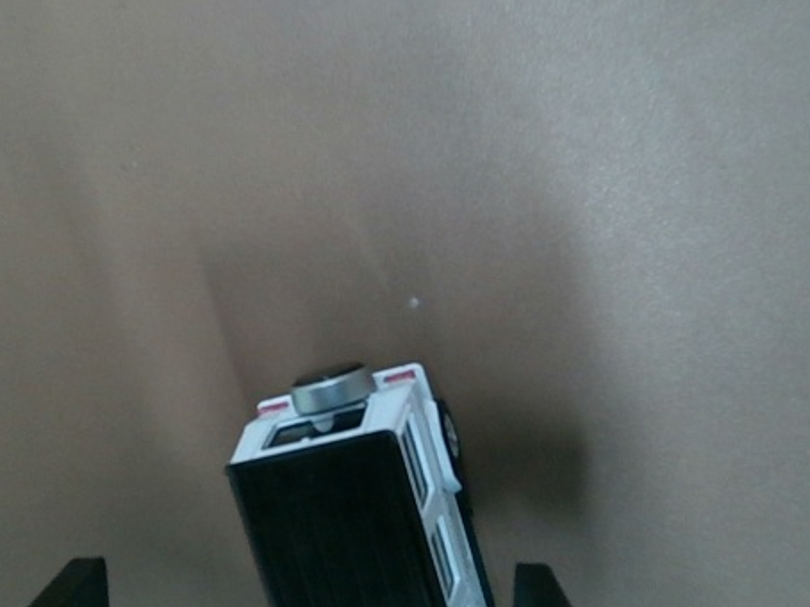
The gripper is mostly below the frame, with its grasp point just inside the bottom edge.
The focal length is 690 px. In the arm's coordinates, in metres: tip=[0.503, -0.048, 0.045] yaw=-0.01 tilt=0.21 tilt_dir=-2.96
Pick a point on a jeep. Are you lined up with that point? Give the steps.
Jeep: at (366, 588)
Going straight down, the gripper lands at: (317, 581)
Gap right in the image ≈ 0.015 m
Gap up in the image ≈ 0.007 m
Image right, in the arm's axes = (cos(yaw), sin(yaw)) = (cos(-0.01), sin(-0.01)) = (1.000, -0.010)
Image up, in the arm's axes = (-sin(yaw), cos(yaw)) = (0.010, 1.000)
Move = gap right * image right + gap up * image up = 0.015 * (1.000, -0.010) + 0.007 * (0.010, 1.000) = (0.015, 0.007) m
Target = tip + move = (0.503, -0.048) + (0.015, 0.007) = (0.518, -0.041) m
Length of the move = sqrt(0.015^2 + 0.007^2) = 0.017 m
Lined up (within 0.02 m)? 0.017 < 0.02, so yes
